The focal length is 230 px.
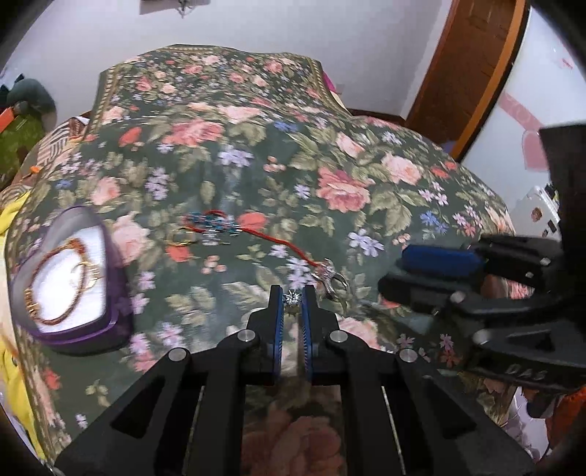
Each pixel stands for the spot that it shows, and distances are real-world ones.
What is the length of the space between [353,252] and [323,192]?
0.215 feet

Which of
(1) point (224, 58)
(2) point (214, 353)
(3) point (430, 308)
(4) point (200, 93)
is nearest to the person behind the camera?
(2) point (214, 353)

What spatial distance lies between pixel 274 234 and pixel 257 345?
0.11 meters

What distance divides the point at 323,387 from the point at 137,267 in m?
0.14

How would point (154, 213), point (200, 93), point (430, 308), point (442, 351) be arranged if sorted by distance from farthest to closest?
point (200, 93) → point (154, 213) → point (442, 351) → point (430, 308)

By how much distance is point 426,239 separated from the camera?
0.523 ft

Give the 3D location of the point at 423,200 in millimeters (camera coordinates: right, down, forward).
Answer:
(118, -33, 180)

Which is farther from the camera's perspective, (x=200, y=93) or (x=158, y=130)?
(x=200, y=93)

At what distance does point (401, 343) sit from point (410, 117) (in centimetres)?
233.3

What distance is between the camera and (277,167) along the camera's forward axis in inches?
7.77

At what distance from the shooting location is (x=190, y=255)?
0.14m

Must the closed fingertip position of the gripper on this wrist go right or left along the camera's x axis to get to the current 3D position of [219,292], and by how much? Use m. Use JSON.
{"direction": "left", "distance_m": 0.046}

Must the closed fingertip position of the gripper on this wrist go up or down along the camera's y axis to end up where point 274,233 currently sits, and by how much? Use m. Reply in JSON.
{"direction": "up", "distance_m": 0.037}

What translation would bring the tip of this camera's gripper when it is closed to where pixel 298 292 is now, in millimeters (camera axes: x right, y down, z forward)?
(3, 2, 15)

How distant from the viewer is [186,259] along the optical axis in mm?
140

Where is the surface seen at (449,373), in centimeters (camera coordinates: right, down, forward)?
(10.6, 9.3, 10.4)

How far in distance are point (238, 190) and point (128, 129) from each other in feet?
0.54

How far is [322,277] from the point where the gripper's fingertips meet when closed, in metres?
0.03

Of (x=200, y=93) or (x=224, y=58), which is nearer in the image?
(x=200, y=93)

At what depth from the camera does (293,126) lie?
0.734ft

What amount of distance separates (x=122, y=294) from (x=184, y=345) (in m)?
0.05

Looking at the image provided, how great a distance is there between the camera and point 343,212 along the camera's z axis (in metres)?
0.20

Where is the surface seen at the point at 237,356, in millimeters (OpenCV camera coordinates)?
(-19, 40, 66)

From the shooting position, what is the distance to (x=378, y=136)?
248 millimetres

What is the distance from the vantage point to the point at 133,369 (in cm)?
8.7

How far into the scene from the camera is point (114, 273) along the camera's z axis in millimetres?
99

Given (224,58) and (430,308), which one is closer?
(430,308)
